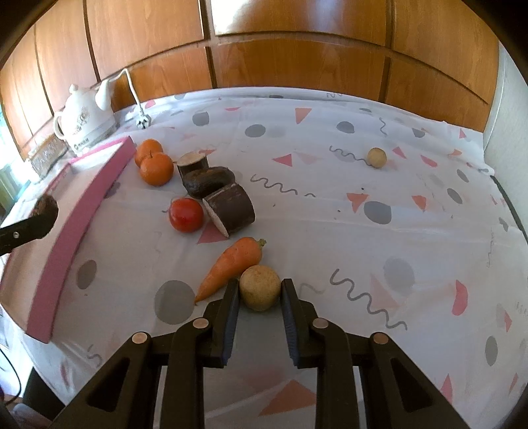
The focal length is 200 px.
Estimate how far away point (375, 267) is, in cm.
13.4
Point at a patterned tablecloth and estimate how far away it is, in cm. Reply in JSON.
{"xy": [396, 231], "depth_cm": 15.3}
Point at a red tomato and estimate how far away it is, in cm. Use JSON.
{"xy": [186, 214], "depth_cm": 15.1}
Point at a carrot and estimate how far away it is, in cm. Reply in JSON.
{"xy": [230, 267], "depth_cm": 12.8}
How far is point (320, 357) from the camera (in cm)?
6.4
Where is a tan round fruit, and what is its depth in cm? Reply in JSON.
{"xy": [260, 287], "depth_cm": 10.9}
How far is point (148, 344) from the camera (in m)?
0.06
